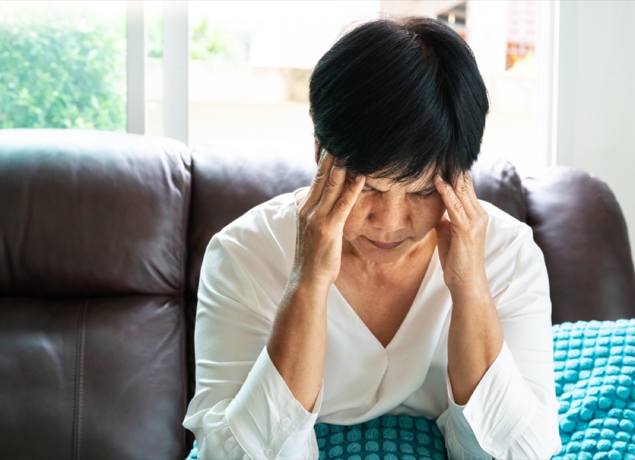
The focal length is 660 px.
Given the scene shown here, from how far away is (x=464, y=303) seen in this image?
3.77ft

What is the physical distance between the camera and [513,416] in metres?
1.14

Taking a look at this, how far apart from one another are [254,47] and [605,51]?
1225mm

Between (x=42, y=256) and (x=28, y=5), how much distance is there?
929 mm

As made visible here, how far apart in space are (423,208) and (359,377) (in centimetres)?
38

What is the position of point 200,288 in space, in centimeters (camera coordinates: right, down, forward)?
(-23, 12, 131)

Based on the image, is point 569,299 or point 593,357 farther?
point 569,299

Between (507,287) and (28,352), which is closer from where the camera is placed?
(507,287)

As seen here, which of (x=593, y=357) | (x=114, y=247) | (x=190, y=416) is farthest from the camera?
(x=114, y=247)

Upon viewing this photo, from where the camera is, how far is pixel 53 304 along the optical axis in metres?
1.68

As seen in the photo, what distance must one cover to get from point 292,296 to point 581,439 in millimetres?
663

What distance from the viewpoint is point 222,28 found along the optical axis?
229cm

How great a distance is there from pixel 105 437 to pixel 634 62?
206cm

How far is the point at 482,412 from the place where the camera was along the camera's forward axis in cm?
114

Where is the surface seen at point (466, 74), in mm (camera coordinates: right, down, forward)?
(236, -246, 1039)

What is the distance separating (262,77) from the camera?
240cm

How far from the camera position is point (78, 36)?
6.98ft

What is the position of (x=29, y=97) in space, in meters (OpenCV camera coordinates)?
(-0.93, -0.43, 2.13)

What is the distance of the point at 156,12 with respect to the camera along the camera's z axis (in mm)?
2178

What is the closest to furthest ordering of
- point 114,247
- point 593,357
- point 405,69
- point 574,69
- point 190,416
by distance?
point 405,69 → point 190,416 → point 593,357 → point 114,247 → point 574,69

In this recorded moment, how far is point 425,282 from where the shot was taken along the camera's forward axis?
51.3 inches

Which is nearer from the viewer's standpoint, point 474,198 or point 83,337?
point 474,198

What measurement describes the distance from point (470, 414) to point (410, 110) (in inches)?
21.1
